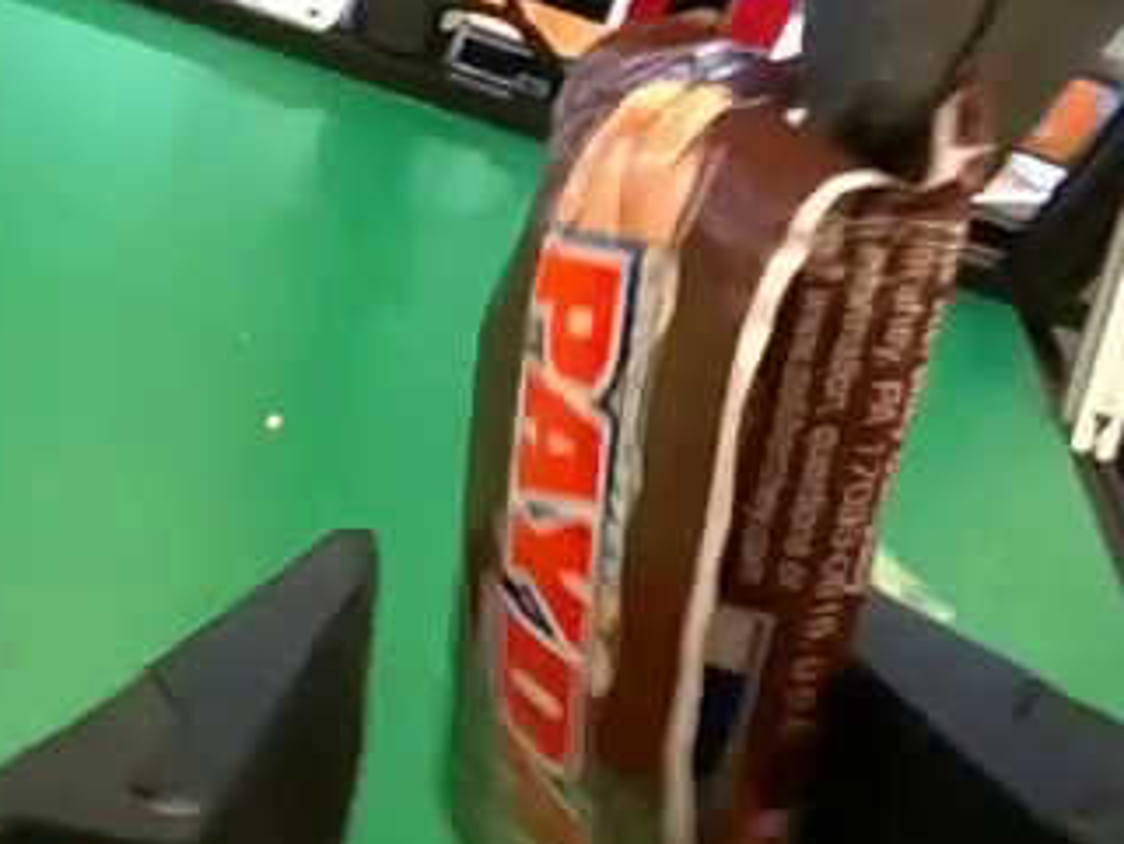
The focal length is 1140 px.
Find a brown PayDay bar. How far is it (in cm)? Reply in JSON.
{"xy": [726, 285], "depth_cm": 7.0}
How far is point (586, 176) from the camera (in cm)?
8.1
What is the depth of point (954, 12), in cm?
7.7
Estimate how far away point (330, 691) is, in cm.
8.4
